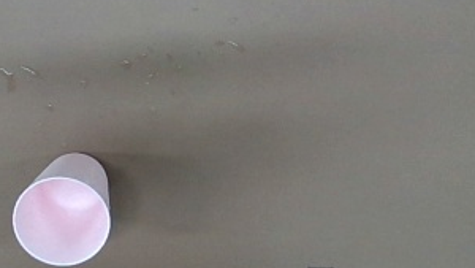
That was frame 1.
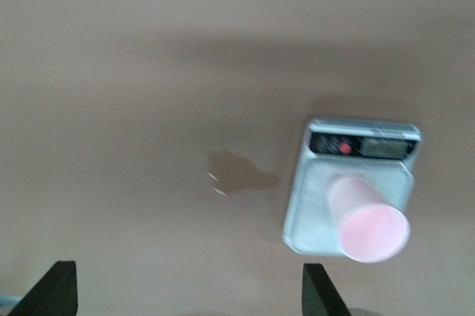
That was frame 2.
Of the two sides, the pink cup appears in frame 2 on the right.
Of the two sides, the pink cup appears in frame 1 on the left.
